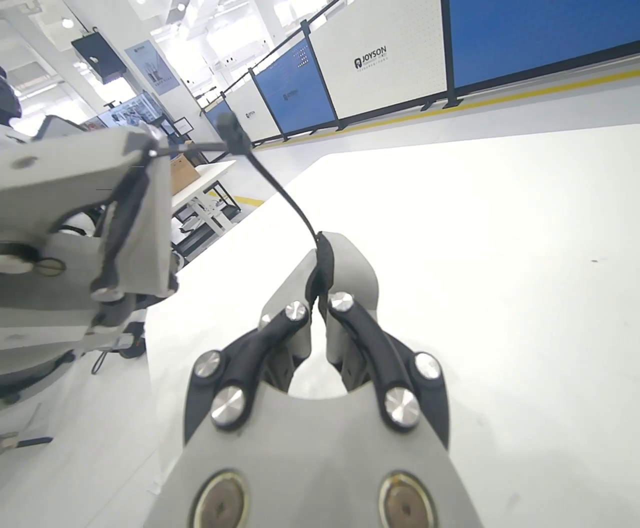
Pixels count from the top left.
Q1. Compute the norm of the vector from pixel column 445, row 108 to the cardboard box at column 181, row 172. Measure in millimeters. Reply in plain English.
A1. About 2258 mm apart.

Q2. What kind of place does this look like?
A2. A bright industrial or lab space

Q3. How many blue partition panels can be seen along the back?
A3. There are two large blue panels, and possibly part of another farther away.

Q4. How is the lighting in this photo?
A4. Very bright, with some overexposed areas

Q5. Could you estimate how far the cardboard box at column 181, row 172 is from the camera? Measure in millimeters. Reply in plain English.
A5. 1405 mm.

